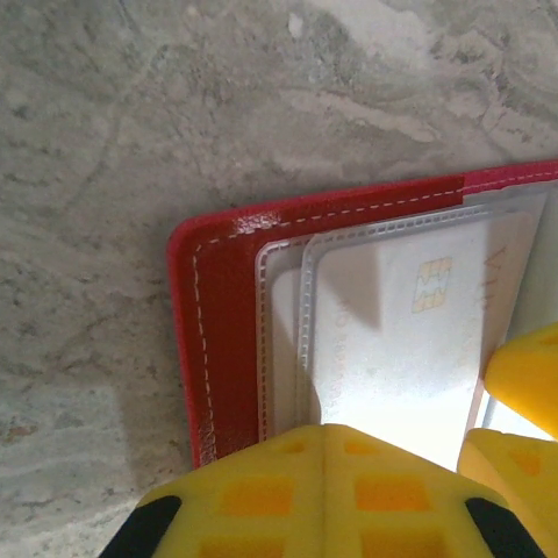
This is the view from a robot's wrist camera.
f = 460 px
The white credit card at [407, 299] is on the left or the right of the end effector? Right.
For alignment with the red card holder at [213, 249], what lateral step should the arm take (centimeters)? Left: 1.7 cm.
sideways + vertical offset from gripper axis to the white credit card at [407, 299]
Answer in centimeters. Right: 1.7 cm and up: 2.9 cm.
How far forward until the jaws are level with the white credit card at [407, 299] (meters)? 0.012 m.
